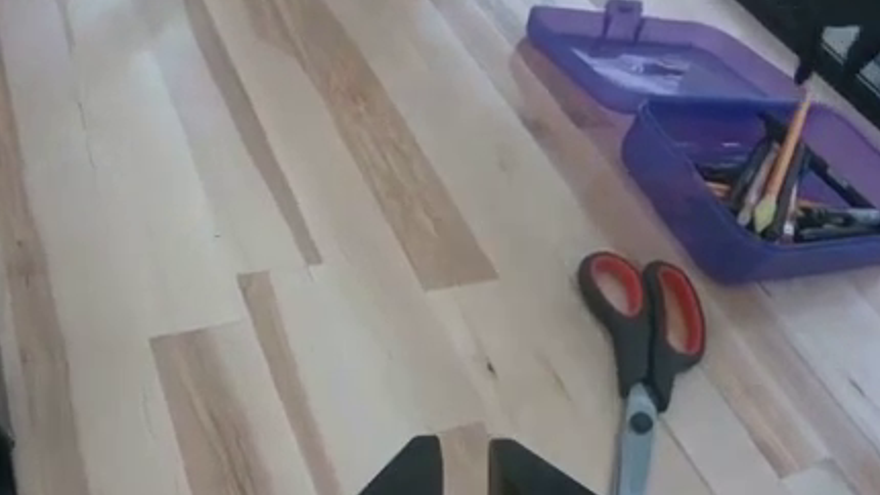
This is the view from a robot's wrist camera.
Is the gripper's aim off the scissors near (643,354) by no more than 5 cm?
nope
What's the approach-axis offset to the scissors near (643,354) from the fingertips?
21.7 cm
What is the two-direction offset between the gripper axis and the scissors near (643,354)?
right: 10.9 cm, down: 6.5 cm
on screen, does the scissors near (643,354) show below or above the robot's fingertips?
above
